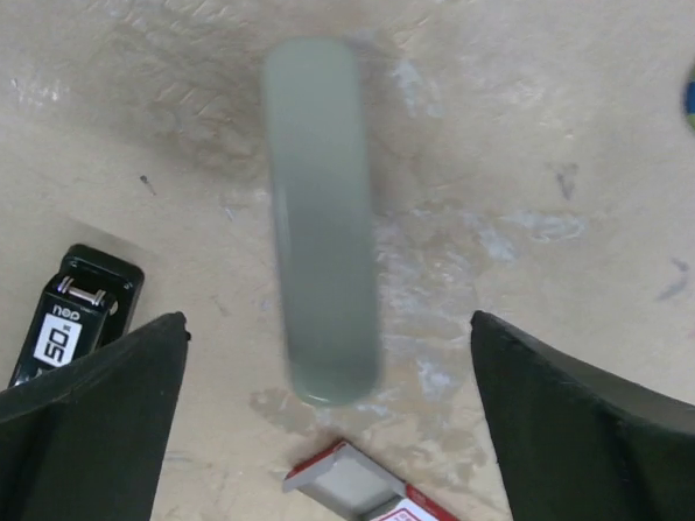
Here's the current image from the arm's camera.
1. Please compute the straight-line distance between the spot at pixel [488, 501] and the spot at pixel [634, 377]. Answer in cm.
10.7 centimetres
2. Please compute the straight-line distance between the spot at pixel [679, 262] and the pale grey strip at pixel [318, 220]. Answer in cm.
15.9 centimetres
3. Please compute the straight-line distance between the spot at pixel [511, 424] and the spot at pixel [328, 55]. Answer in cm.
10.5 centimetres
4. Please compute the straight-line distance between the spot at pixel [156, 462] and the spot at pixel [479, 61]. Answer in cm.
15.6 centimetres
